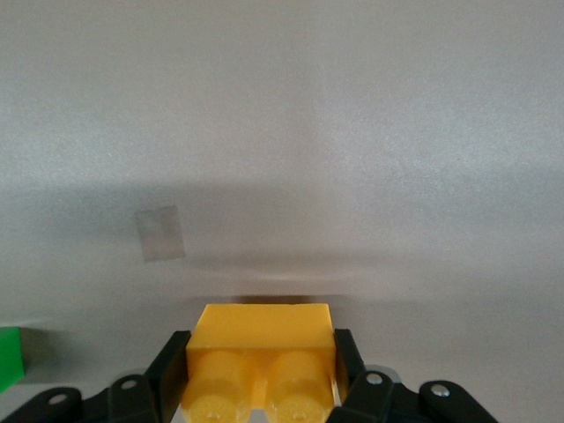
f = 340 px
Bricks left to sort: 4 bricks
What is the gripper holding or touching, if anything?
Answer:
A yellow toy brick
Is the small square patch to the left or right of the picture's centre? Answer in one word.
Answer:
Left
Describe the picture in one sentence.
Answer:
A black two-fingered gripper has a yellow toy brick between its fingers above a plain grey surface, with part of a green object at the left edge.
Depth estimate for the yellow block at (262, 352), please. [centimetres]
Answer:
Approximately 13.8 cm.
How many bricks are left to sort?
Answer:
4 bricks
